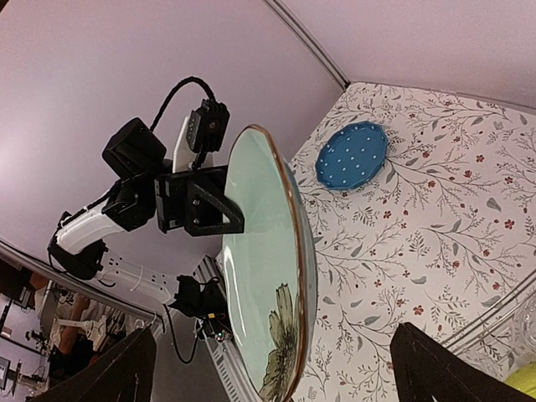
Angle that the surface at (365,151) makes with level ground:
1 degree
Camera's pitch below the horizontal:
34 degrees
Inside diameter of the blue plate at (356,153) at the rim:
178 millimeters
